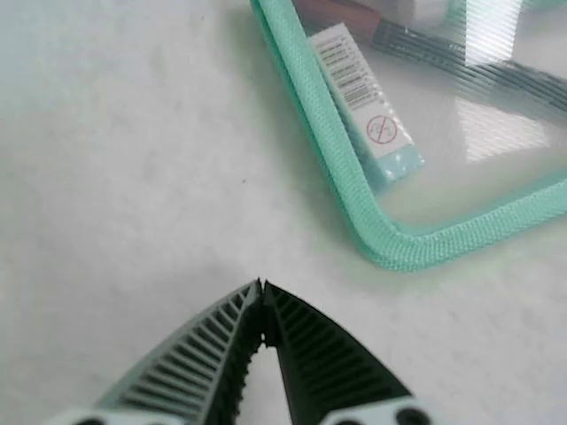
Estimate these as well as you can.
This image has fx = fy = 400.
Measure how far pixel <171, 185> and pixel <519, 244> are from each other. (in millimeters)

My estimate is 164 mm.

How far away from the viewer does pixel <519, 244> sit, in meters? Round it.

Roughly 0.19 m.

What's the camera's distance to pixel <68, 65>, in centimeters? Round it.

19 cm.

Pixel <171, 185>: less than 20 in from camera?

yes

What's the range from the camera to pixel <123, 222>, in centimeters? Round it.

Estimated at 18 cm.

